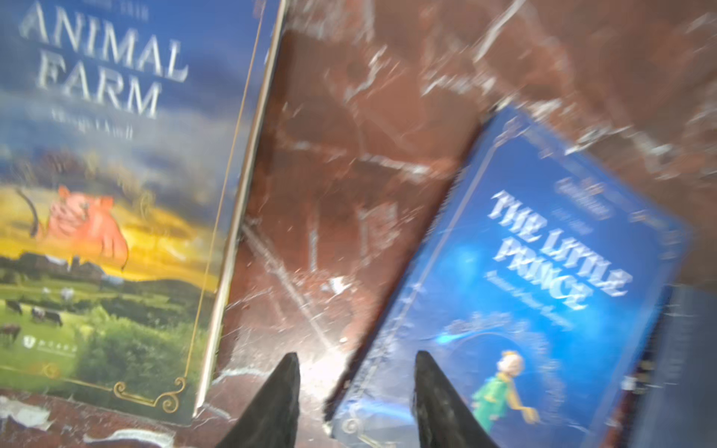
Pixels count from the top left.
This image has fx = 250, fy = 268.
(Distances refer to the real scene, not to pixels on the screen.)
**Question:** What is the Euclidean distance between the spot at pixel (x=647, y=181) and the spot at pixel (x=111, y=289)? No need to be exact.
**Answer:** Around 335 mm

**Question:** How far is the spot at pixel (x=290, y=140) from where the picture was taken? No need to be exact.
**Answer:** Around 146 mm

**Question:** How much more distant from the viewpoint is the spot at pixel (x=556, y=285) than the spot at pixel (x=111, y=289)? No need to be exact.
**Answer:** Around 33 mm

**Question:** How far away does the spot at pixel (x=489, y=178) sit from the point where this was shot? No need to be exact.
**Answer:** Around 152 mm

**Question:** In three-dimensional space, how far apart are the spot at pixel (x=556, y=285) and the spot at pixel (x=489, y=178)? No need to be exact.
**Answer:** Around 76 mm

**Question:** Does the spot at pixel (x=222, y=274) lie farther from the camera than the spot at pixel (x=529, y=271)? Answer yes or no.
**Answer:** No

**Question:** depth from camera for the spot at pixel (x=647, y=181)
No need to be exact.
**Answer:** Around 177 mm

